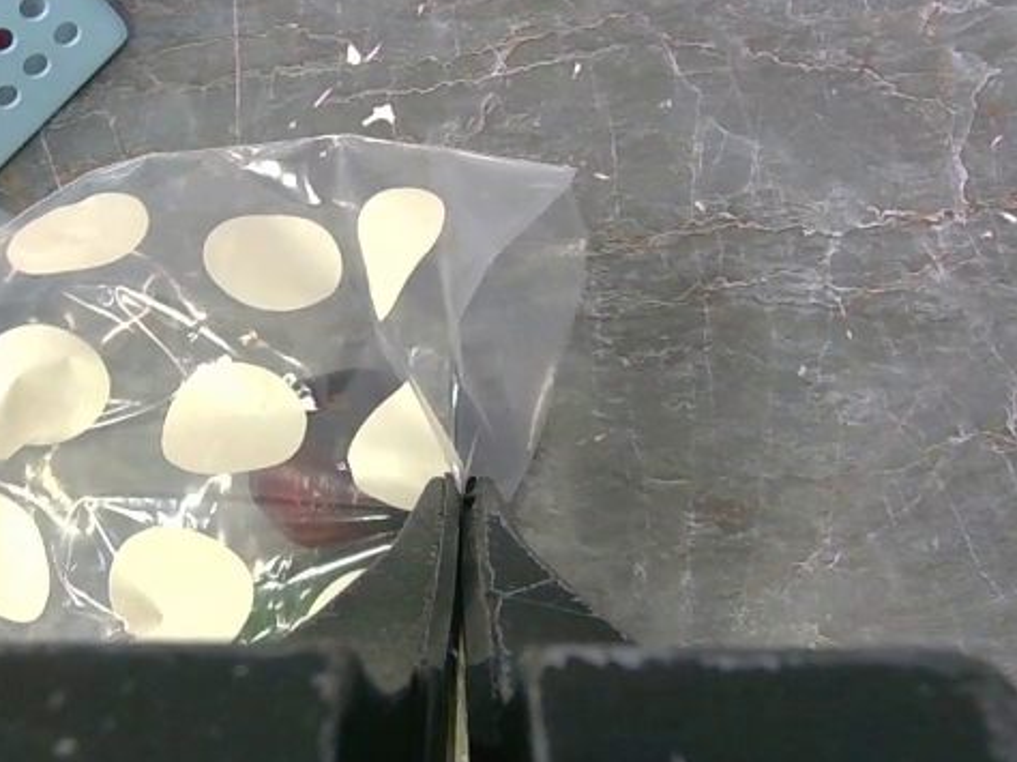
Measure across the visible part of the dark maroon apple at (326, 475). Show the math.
Physical size ≈ 3.4 cm
Edge pixels: (320, 378), (331, 545)
Apparent size = √((331 - 320)² + (545 - 378)²) = 167 px
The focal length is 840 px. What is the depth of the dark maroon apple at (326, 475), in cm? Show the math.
Distance = focal length · physical size / apparent size = 840 · 3.4 / 167 = 17.1 cm
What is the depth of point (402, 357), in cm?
17.2
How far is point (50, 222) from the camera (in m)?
0.18
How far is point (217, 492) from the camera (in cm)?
16.6
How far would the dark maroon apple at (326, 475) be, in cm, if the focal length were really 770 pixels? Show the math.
Distance = focal length · physical size / apparent size = 770 · 3.4 / 167 = 15.7 cm
